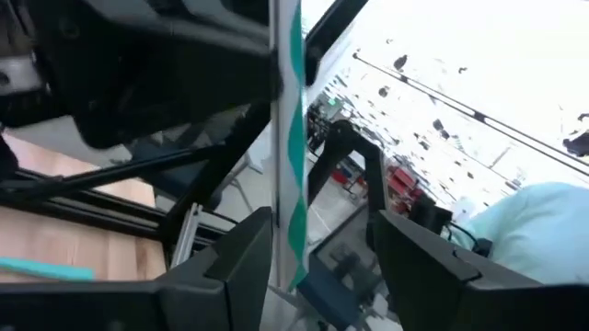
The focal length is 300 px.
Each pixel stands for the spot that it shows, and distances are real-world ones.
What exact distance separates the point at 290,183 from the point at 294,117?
0.067 ft

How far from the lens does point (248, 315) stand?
7.3 cm

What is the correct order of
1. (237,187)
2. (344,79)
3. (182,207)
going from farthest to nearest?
(344,79)
(237,187)
(182,207)

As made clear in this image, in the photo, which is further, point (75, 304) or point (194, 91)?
point (194, 91)

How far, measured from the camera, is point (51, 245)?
414mm

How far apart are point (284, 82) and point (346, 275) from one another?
7.485 feet

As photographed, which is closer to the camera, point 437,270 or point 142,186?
point 437,270

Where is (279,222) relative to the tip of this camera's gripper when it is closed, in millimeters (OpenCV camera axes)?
(-16, -1, -12)

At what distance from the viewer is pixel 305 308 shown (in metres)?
2.072

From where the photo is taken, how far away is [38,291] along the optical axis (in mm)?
35

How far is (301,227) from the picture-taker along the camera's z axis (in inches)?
3.81

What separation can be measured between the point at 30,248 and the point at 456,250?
512 millimetres

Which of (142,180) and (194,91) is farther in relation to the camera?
(142,180)

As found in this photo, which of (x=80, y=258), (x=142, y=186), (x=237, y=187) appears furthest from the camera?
(x=237, y=187)

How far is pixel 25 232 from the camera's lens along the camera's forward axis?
40.3 cm

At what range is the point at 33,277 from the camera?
36.5cm

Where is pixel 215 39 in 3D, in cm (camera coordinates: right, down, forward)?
(-2.2, -3.5, 8.0)

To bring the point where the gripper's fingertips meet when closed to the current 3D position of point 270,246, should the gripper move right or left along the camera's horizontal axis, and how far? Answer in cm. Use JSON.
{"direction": "left", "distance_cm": 1.9}

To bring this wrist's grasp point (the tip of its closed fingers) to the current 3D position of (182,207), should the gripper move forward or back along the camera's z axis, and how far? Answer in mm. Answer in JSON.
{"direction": "forward", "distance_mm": 444}

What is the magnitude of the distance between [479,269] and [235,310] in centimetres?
5.2

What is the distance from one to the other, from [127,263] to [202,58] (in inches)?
19.78

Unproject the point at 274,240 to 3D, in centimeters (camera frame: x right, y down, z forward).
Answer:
(-0.8, 2.4, 10.0)

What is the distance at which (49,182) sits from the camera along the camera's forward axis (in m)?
0.428

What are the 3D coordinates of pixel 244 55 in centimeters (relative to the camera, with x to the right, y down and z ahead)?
(-1.4, -3.0, 7.8)

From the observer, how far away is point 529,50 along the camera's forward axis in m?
2.906

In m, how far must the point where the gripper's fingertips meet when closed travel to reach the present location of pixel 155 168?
0.440

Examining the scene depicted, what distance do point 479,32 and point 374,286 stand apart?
289.6 centimetres
